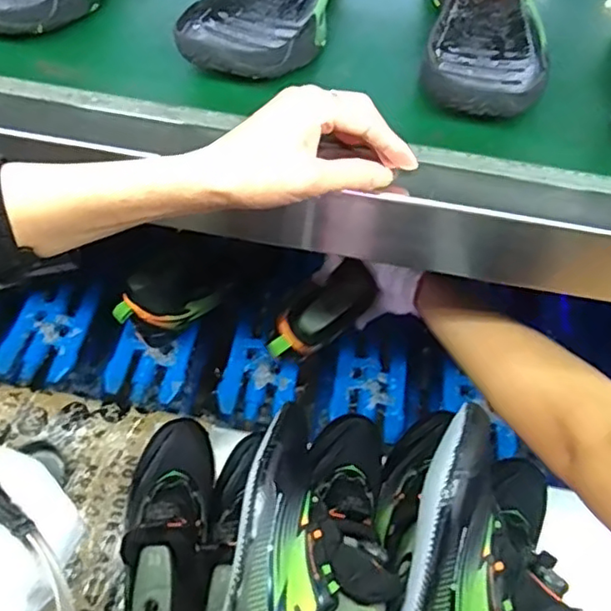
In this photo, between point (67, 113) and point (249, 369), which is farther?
point (249, 369)

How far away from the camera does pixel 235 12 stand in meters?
0.49

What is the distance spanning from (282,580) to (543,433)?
246 mm

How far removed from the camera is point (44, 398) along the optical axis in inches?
28.10

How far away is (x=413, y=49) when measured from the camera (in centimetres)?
50.7

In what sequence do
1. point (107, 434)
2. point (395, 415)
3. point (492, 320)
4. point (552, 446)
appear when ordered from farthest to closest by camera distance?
1. point (395, 415)
2. point (107, 434)
3. point (492, 320)
4. point (552, 446)

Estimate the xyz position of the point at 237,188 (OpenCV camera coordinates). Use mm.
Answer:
(-39, -68, 354)

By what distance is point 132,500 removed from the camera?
0.63 metres

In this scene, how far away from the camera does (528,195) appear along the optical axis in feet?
1.47

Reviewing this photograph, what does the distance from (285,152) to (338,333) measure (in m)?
0.41

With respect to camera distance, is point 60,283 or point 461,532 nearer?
point 461,532

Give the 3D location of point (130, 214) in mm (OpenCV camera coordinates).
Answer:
(-103, -54, 360)

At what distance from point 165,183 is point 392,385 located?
0.51 m

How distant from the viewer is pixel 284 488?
1.635 feet

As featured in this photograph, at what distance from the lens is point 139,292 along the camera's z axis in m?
0.71

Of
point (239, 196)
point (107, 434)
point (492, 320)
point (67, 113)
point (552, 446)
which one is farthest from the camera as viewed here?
point (107, 434)

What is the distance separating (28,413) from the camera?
704mm

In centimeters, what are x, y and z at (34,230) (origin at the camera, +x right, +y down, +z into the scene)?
(-15.0, -4.2, 34.2)

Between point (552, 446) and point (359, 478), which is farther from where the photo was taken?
point (359, 478)

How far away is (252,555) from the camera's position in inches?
18.33

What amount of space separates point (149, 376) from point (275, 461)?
1.042 feet

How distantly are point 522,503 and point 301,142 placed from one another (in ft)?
1.54

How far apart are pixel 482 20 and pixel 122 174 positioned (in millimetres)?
334
